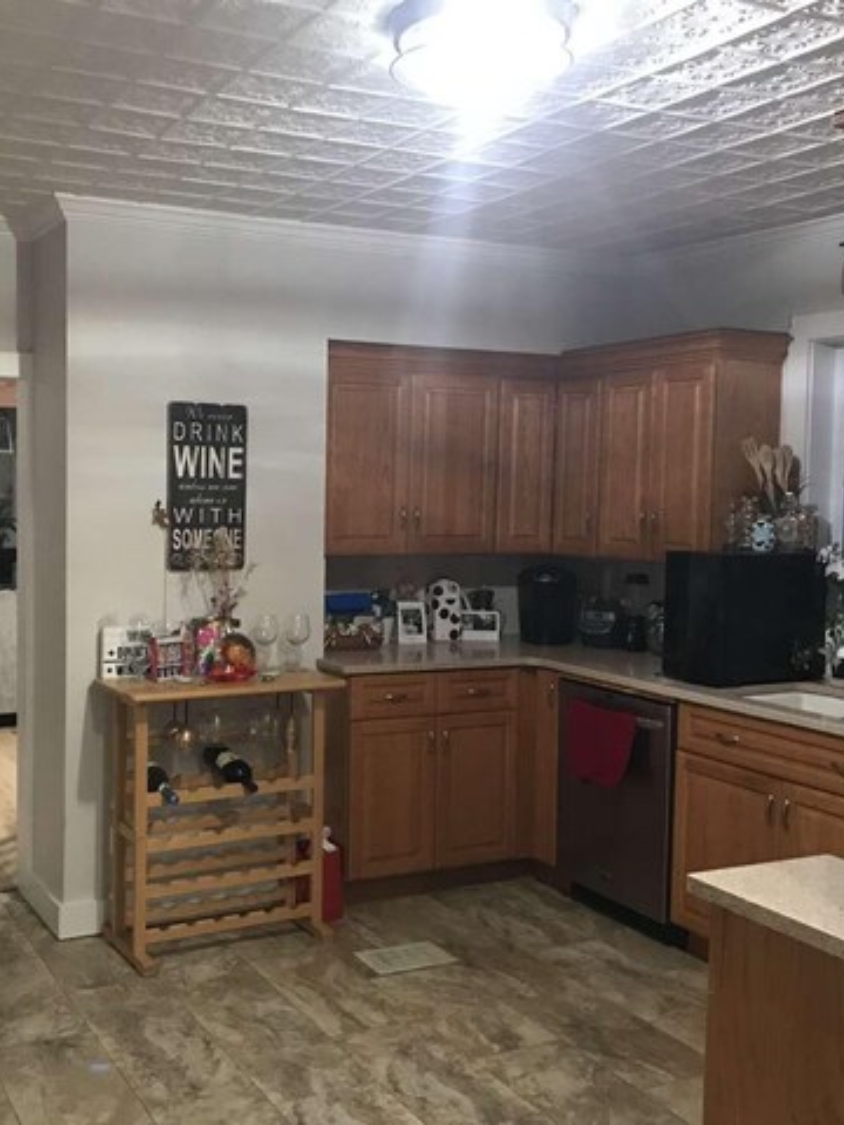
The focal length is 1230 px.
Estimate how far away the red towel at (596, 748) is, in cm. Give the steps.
Edges: (600, 704), (600, 785)
Physical size: about 28.4 cm
Size in pixels = 785 - 704 = 81 px
Distance = focal length * physical size / size in pixels = 1230 * 28.4 / 81 = 431.3 cm
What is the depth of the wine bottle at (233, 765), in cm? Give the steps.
Edges: (203, 750), (258, 788)
Physical size: about 22.8 cm
Size in pixels = sqrt((258 - 203)^2 + (788 - 750)^2) = 67 px
Distance = focal length * physical size / size in pixels = 1230 * 22.8 / 67 = 418.6 cm
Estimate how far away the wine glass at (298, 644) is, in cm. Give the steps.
Edges: (301, 612), (293, 668)
Physical size: about 20.1 cm
Size in pixels = sqrt((301 - 293)^2 + (668 - 612)^2) = 57 px
Distance = focal length * physical size / size in pixels = 1230 * 20.1 / 57 = 433.7 cm
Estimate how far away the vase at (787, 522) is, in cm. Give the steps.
Edges: (786, 500), (788, 551)
Physical size: about 17.8 cm
Size in pixels = sqrt((788 - 786)^2 + (551 - 500)^2) = 51 px
Distance = focal length * physical size / size in pixels = 1230 * 17.8 / 51 = 429.3 cm
